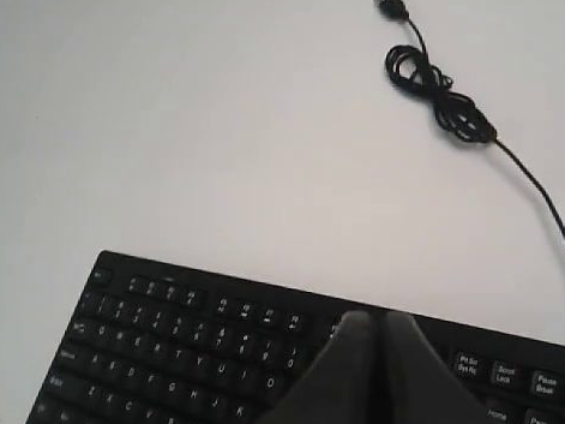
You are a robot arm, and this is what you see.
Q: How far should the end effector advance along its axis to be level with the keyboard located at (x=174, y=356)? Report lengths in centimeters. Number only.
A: 22.7
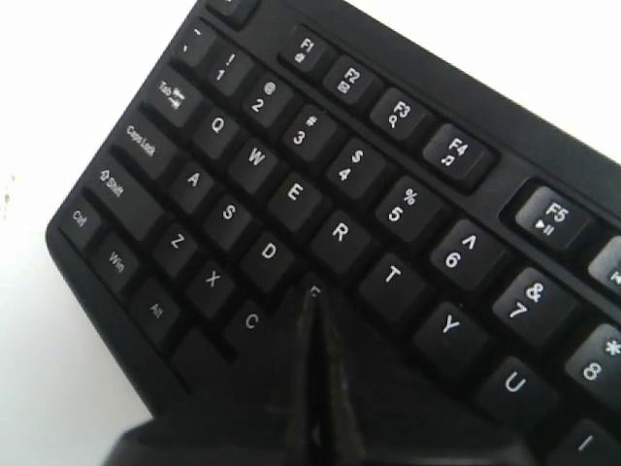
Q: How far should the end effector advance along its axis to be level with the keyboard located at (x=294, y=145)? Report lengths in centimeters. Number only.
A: 4.4
